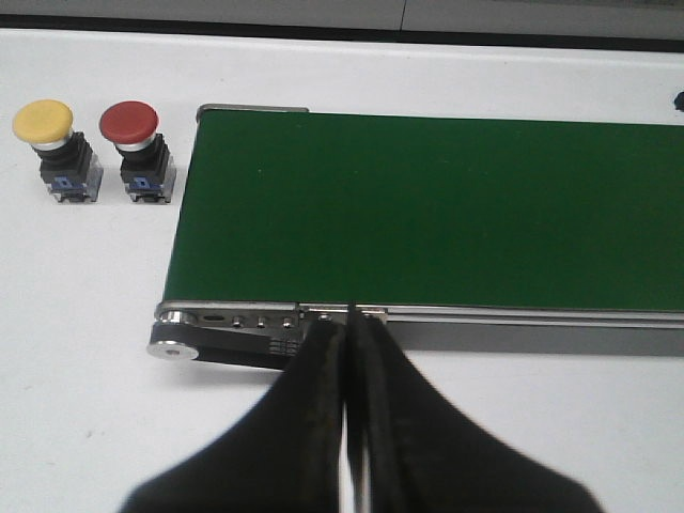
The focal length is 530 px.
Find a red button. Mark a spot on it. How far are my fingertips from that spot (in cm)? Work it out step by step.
Where the fingertips would meet: pixel (341, 384), depth ≈ 11.6 cm
Red button: pixel (129, 122), depth ≈ 36.2 cm
Ahead = object depth − fingertip depth = 36.2 − 11.6 = 24.6 cm
Right of the fingertips ≈ -14.5 cm
Down from the fingertips ≈ -11.0 cm
Total distance = √(ahead² + right² + down²) = √(24.6² + (-14.5)² + (-11.0)²) = 30.6 cm
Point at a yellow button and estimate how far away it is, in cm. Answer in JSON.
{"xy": [44, 122], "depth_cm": 35.8}
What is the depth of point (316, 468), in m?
0.06
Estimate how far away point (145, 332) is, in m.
0.36
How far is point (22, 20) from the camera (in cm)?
51.7
